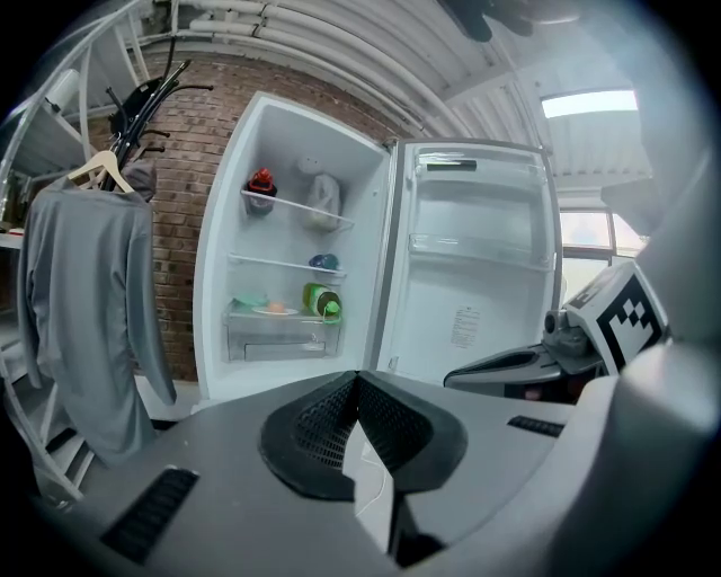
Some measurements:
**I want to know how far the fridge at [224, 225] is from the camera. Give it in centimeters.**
about 33.9 cm

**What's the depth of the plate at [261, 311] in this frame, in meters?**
about 0.485 m

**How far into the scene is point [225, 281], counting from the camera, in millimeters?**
about 441 mm

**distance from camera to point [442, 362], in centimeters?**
about 39.5 cm

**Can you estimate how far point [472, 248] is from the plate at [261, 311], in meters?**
about 0.620 m

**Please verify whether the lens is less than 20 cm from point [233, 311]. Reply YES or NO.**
NO

